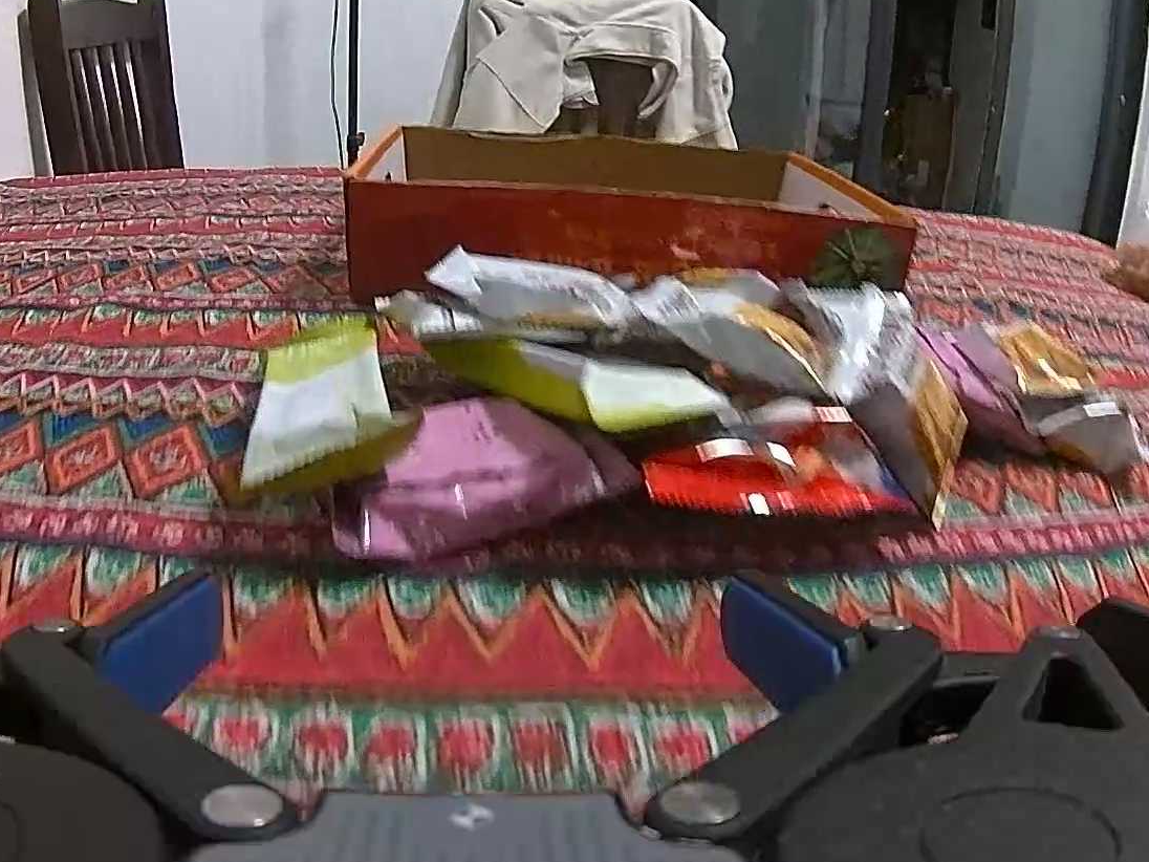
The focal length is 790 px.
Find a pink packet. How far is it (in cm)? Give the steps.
Location: (489, 470)
Opposite edges: (333, 515), (574, 437)
Size in pixels = sqrt((574 - 333)^2 + (515 - 437)^2) = 253 px
Real size ≈ 8.0 cm
Depth = focal length * real size / size in pixels = 790 * 8.0 / 253 = 25.0 cm
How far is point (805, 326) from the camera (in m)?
0.275
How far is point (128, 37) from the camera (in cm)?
102.1
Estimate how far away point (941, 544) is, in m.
0.238
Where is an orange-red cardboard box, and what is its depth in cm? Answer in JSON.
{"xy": [605, 205], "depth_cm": 39.3}
